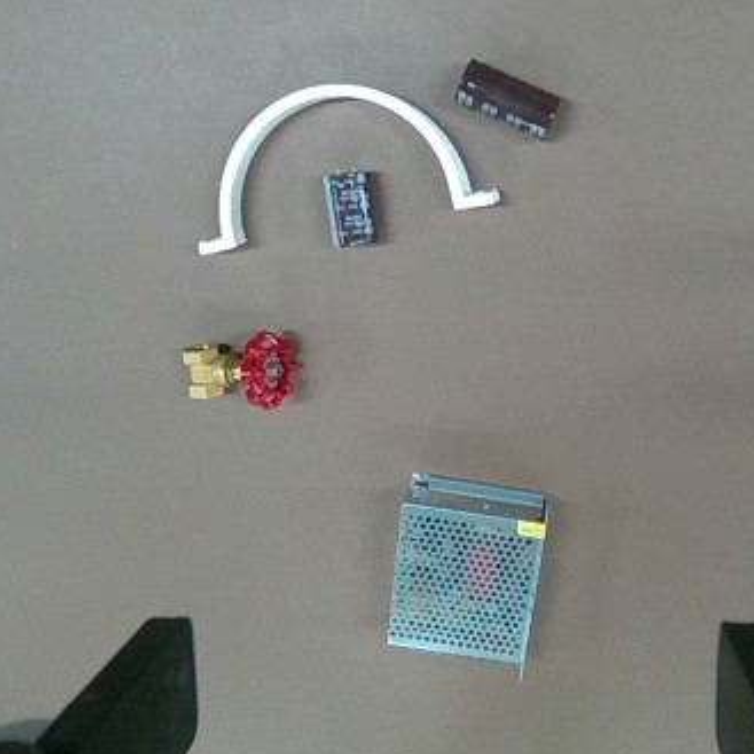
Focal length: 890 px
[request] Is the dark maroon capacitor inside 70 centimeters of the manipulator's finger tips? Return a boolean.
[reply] true
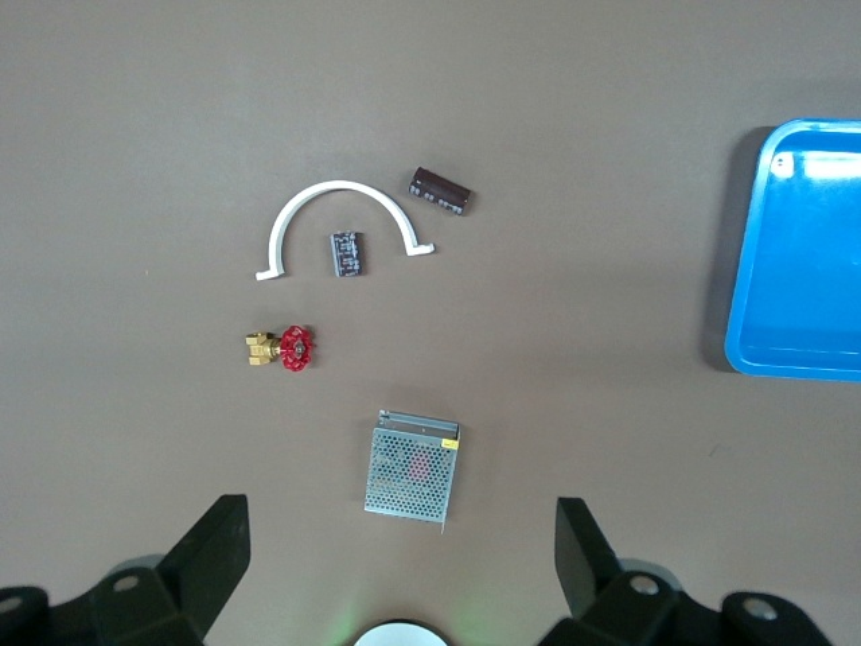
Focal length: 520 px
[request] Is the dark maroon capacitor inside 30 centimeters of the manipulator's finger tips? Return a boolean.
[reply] false
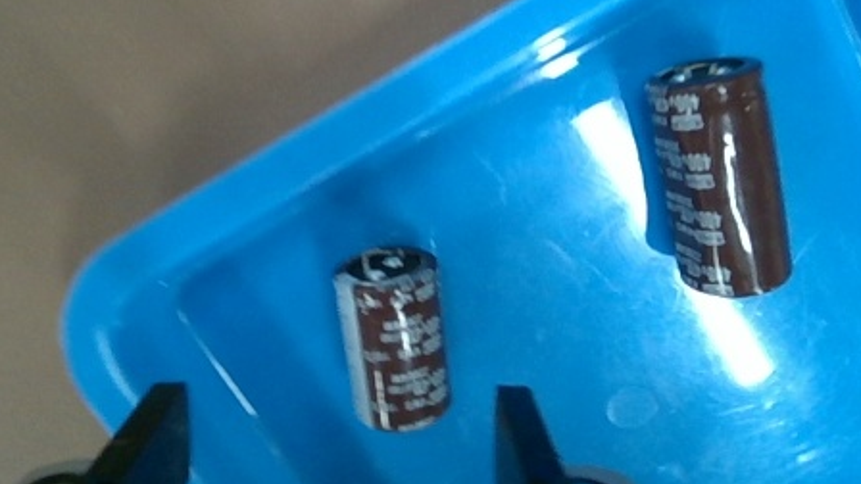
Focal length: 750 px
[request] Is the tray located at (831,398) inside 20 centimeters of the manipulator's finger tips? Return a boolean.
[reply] true
